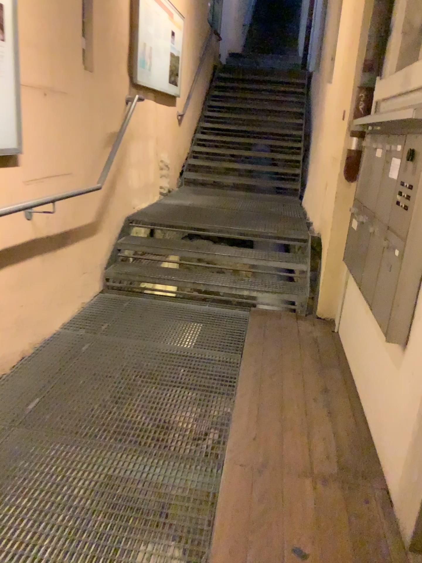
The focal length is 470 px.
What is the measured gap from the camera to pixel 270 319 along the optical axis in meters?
3.46

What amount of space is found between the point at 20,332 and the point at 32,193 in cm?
77

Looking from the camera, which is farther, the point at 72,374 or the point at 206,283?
the point at 206,283

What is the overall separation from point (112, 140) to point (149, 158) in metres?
1.29

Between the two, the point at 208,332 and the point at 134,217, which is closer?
the point at 208,332

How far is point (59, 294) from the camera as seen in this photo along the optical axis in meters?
3.04

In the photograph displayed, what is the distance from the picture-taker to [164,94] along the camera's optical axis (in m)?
4.97

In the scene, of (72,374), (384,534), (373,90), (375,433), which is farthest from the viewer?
(373,90)

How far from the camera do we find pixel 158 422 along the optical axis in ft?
7.17

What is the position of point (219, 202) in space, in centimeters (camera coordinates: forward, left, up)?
(484, -10, 76)

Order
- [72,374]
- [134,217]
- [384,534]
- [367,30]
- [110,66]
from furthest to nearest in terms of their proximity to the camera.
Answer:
[134,217] → [110,66] → [367,30] → [72,374] → [384,534]

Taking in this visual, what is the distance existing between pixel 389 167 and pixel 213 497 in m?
1.54

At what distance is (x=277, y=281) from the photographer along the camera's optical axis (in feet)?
12.2

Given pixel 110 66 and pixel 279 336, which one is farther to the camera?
pixel 110 66

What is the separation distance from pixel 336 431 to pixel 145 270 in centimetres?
218

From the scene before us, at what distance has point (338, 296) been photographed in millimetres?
3305

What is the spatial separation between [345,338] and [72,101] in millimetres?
2365

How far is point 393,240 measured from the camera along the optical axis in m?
1.85

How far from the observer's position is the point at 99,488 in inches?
68.8

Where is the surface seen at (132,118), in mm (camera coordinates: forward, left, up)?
(4227, 711, 1421)

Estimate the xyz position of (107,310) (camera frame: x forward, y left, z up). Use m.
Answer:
(3.38, 0.74, -0.25)

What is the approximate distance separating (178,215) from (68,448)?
2.74 meters

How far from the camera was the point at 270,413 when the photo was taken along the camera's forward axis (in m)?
2.30
